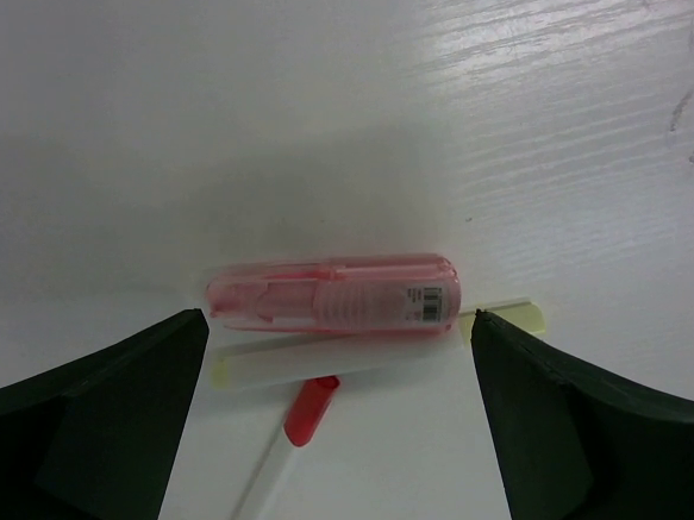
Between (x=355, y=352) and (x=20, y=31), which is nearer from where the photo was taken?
(x=20, y=31)

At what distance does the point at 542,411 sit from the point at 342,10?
114 mm

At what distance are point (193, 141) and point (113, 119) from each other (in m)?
0.024

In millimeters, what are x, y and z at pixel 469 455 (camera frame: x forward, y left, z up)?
(203, -54, -86)

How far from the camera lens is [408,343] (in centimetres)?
16.9

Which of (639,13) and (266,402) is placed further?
(266,402)

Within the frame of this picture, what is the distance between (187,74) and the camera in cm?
13.4

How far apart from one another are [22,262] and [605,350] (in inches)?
8.50

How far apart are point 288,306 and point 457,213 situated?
0.212ft

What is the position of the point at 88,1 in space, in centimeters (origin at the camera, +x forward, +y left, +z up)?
(12.6, 6.9, 6.9)

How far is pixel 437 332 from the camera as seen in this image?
16.3 cm

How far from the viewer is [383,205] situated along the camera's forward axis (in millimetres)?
153

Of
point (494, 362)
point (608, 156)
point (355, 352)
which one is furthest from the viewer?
point (355, 352)

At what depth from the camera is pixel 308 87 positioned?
13.7cm

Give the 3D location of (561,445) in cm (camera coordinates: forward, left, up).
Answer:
(8.5, -4.0, -3.4)

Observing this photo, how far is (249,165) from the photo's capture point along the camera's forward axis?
5.75 inches

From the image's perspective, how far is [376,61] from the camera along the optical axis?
5.29 inches

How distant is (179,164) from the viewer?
14.5cm

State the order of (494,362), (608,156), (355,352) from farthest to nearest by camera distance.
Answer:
1. (355,352)
2. (608,156)
3. (494,362)

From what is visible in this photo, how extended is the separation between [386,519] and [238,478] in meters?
0.073

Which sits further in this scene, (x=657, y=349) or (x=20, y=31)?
(x=657, y=349)

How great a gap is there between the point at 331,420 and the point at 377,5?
15.1 centimetres

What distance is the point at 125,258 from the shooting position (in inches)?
6.22
